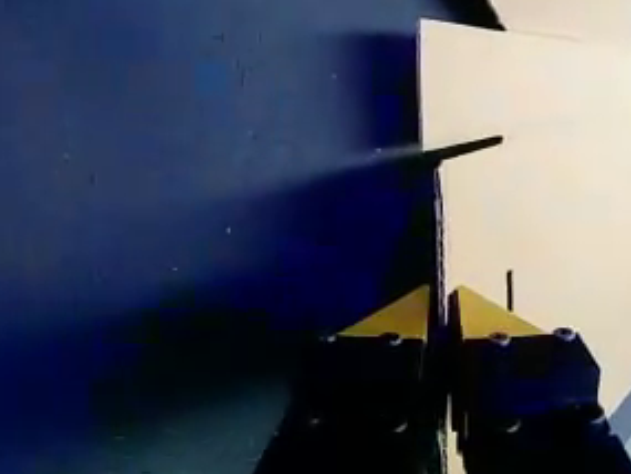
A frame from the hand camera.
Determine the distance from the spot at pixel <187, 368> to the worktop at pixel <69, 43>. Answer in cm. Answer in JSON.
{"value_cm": 7.7}
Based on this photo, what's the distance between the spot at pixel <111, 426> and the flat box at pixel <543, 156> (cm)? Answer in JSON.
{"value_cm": 16.9}
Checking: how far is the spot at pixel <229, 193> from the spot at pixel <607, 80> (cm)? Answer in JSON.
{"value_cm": 18.3}
